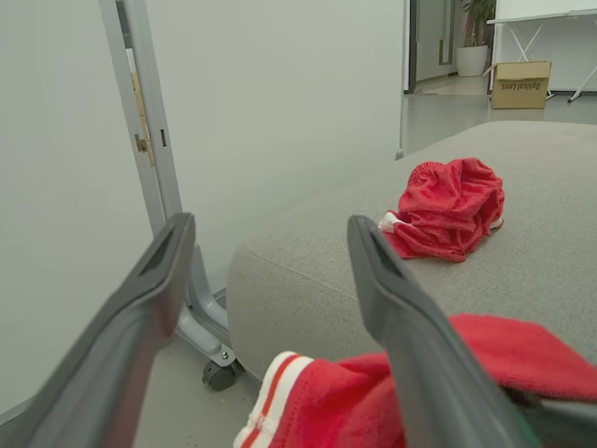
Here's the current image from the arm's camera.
Estimate the real-world distance between the point at <92, 94> and the point at <203, 394>. Report lengths in centimeters. Digits only. 60.6
Estimate the real-world distance between the point at <269, 67> and the point at <150, 78>. Report lengths in centimeters. Digits only. 31.5
Estimate the real-world distance between the point at <571, 286> and the point at <198, 406>. Report lengths in centimeters. Digits only. 63.4
distance from camera to the point at <269, 67> (centimeters)? Digits only. 91.4
I'm trying to figure out if the point at <198, 406> or the point at <571, 286> is closer to the camera. Which? point at <571, 286>
Does the camera see the point at <283, 71> from a shorter distance than the point at <150, 78>? (Y/N) N.
Which one is closer up, the point at <92, 94> or the point at <203, 394>? point at <92, 94>
